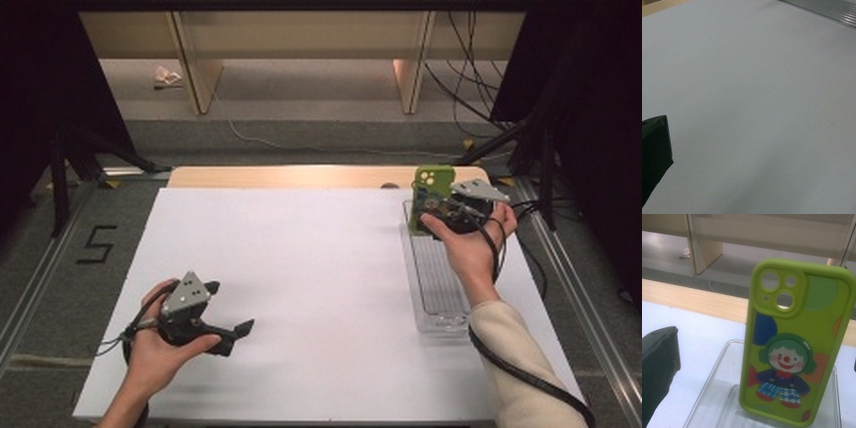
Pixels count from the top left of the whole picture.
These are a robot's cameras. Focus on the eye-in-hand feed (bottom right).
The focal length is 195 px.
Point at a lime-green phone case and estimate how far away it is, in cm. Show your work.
Pixel: (799, 348)
Opposite edges: (745, 337), (838, 350)
Span in the image = √((838 - 745)² + (350 - 337)²) = 94 px
Actual span ≈ 7.5 cm
Depth = focal length · actual span / span in the image = 195 · 7.5 / 94 = 15.6 cm
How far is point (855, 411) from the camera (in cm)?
21.7
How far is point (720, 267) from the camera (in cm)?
191.6
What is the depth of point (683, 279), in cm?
172.0
